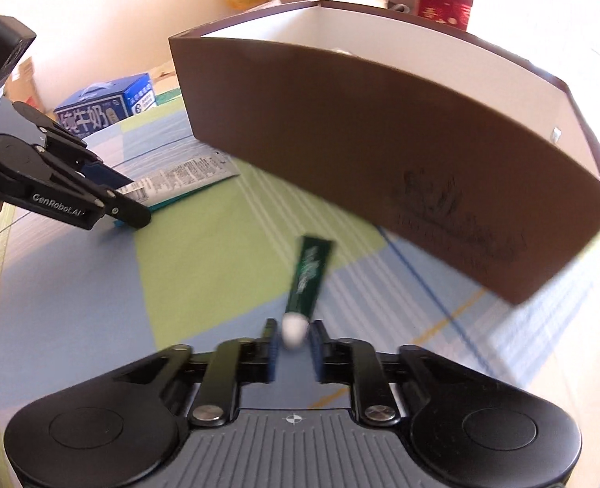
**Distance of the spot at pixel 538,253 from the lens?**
approximately 13.4 cm

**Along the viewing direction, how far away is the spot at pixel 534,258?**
approximately 13.8 cm

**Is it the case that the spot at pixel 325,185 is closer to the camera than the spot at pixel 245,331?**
no

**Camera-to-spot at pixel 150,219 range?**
approximately 21.9 cm

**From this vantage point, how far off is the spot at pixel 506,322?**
approximately 16.7 cm

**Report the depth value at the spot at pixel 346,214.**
approximately 22.8 cm

